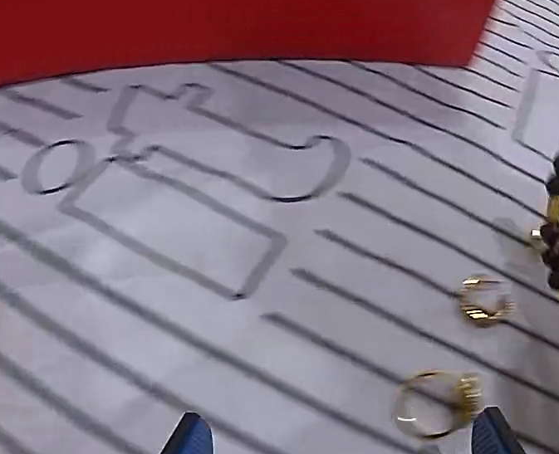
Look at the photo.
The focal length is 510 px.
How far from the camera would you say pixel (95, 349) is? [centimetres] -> 14.4 centimetres.
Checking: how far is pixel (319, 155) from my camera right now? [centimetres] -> 19.4 centimetres.
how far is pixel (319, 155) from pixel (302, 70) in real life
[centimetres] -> 5.3 centimetres.
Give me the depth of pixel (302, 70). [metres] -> 0.224 metres.
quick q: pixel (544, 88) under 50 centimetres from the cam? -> Yes.
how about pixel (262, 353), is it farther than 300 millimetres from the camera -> No.
